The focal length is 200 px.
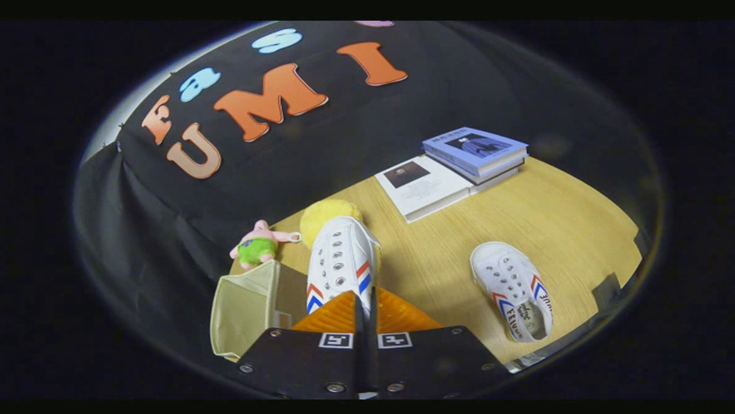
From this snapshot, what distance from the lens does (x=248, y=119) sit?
0.572 meters

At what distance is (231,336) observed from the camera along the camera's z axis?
0.726 ft

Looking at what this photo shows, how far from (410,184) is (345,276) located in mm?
405

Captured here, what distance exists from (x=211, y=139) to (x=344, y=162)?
1.826 feet

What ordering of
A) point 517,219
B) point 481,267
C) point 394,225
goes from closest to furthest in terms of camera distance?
1. point 481,267
2. point 517,219
3. point 394,225

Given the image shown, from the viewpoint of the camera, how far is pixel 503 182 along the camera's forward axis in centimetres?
38.8

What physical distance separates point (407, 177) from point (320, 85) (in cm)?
46.5

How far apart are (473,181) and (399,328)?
0.392 metres

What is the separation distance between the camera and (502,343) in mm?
151

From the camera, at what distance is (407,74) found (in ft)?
1.869

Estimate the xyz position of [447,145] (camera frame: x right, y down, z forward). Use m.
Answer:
(0.209, -0.188, 0.479)

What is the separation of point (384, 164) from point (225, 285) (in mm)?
693

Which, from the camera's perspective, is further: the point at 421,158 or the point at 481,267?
the point at 421,158

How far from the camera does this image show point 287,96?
21.92 inches

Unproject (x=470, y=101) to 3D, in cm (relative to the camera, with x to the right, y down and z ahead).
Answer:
(42.3, -50.9, 64.9)

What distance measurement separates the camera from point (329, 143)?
69.1 centimetres

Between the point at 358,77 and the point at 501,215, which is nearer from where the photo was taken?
the point at 501,215

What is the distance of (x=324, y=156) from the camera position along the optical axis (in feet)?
2.358

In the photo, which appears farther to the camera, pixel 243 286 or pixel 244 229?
pixel 244 229

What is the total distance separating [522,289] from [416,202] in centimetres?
30.0

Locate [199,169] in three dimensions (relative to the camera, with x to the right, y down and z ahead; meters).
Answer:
(-0.701, -0.194, 0.623)

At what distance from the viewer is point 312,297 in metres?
0.139

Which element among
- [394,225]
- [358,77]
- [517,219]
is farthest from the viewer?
[358,77]
